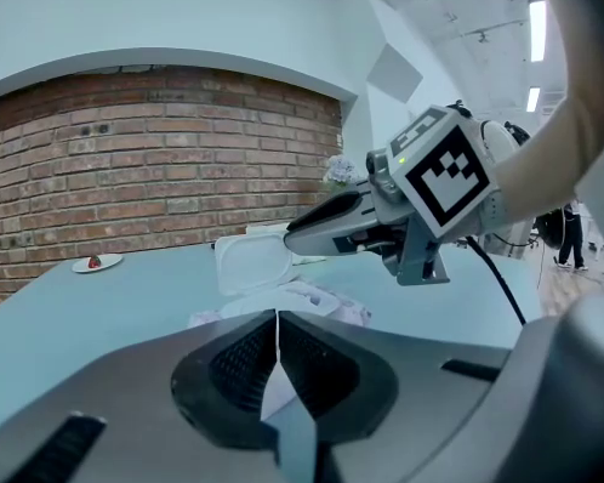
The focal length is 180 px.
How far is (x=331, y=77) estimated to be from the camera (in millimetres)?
624

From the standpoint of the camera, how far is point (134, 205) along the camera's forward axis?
1.472 ft

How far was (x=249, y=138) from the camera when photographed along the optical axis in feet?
2.041

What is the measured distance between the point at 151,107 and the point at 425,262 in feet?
2.692

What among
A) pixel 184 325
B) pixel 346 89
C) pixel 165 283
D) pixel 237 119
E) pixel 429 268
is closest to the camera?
pixel 429 268

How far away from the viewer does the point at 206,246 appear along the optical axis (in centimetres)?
57.0

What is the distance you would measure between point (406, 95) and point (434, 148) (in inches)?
47.11

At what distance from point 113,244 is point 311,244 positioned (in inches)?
26.93

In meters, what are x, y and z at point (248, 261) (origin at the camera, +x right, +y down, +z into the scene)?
(-0.058, 0.023, 0.193)

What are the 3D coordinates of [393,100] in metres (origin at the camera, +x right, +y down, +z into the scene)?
(0.533, -0.755, 0.799)

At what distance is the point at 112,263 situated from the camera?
0.350 m

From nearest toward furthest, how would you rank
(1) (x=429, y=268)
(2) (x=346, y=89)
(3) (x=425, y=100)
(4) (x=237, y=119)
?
(1) (x=429, y=268) < (4) (x=237, y=119) < (2) (x=346, y=89) < (3) (x=425, y=100)

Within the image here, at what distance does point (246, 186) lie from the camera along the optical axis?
661 millimetres

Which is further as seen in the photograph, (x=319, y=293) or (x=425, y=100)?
(x=425, y=100)

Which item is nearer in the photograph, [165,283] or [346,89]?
[165,283]

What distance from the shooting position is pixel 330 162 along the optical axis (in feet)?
2.257

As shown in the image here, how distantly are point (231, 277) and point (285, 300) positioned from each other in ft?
0.210

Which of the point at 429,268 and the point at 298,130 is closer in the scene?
the point at 429,268

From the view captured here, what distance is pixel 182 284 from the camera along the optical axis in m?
0.324

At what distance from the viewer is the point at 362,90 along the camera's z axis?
0.707m

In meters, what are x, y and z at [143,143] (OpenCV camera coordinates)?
(-0.519, -0.317, 0.418)

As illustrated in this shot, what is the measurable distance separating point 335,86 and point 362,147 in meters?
0.311

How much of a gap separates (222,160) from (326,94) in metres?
0.597
